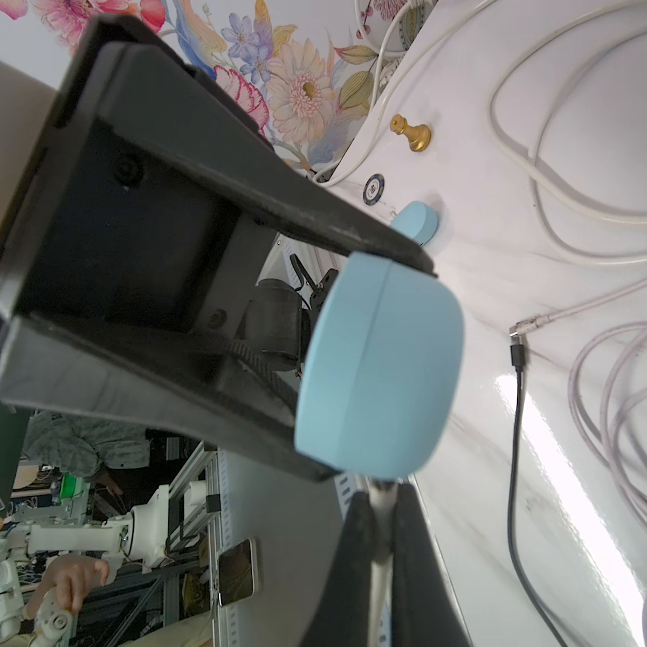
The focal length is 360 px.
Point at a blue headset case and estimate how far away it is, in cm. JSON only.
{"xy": [382, 364], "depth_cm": 6.1}
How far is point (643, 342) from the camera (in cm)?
23.0
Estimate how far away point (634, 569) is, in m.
0.21
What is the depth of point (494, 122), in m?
0.35
